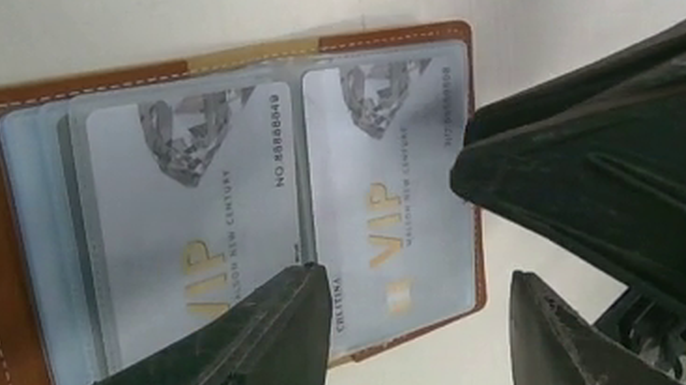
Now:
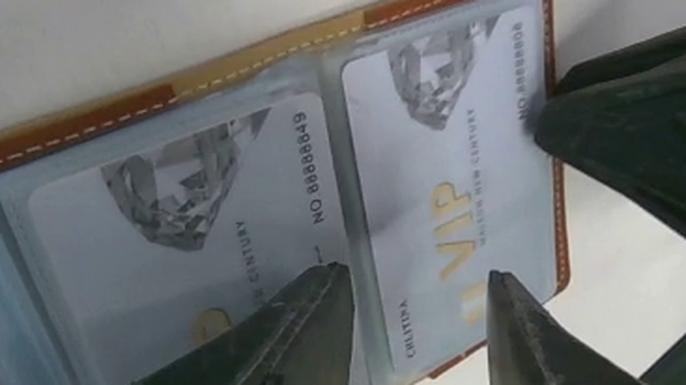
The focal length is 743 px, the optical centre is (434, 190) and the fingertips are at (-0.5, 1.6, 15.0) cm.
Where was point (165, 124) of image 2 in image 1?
[181, 86]
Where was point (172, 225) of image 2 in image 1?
[179, 162]
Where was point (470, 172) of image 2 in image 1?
[400, 180]
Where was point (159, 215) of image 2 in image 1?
[171, 152]
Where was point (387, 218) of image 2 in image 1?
[329, 202]
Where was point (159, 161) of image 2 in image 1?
[177, 109]
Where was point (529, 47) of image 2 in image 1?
[455, 88]
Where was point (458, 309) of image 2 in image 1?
[384, 298]
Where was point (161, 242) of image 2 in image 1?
[169, 174]
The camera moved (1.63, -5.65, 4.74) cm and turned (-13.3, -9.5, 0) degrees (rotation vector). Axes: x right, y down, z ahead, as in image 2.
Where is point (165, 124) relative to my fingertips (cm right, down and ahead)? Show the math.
Match in image 1: (181, 86)
Lens distortion: small
Corrected for the turn = (181, 86) rotated by (13.3, 9.5, 0) degrees = (302, -91)
Shift in y = -91 - 124 = -215 px
Pixels from centre = -91 - 190 = -281 px
Depth = (focal length * move down - pixels from centre * move ahead) / shift = (743 * (-5.65) - (-281) * 4.74) / (-215) = (-4197.95 - (-1331.94)) / (-215) = -2866.01 / (-215) = 13.3 cm
Right of the camera = (x - centre x) * depth / focal length = (165 - 434) * 13.3 / 743 = -4.8 cm
Down from the camera = (y - centre y) * depth / focal length = (124 - 190) * 13.3 / 743 = -1.2 cm
Offset = (right, down, depth) - fingertips = (-4.8, -1.2, 13.3) - (-0.5, 1.6, 15.0) = (-4.3, -2.8, -1.7) cm
Between the fingers? no
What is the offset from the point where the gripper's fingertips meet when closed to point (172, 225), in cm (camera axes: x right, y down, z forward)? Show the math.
Match in image 1: (179, 162)
Lens distortion: small
Corrected for the turn = (179, 162) rotated by (13.3, 9.5, 0) degrees = (304, -11)
Shift in y = -11 - 225 = -236 px
Pixels from centre = -11 - 190 = -201 px
Depth = (focal length * move down - pixels from centre * move ahead) / shift = (743 * (-5.65) - (-201) * 4.74) / (-236) = (-4197.95 - (-952.74)) / (-236) = -3245.21 / (-236) = 13.8 cm
Right of the camera = (x - centre x) * depth / focal length = (172 - 434) * 13.8 / 743 = -4.9 cm
Down from the camera = (y - centre y) * depth / focal length = (225 - 190) * 13.8 / 743 = 0.7 cm
Offset = (right, down, depth) - fingertips = (-4.9, 0.7, 13.8) - (-0.5, 1.6, 15.0) = (-4.4, -0.9, -1.2) cm
Between the fingers? maybe
